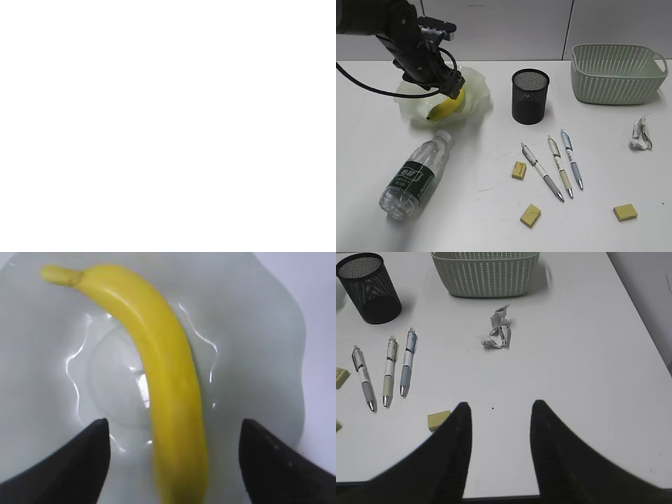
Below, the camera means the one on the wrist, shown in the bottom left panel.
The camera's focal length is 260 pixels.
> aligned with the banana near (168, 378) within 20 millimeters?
Yes.
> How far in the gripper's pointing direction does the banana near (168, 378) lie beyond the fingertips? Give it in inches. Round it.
2 inches.
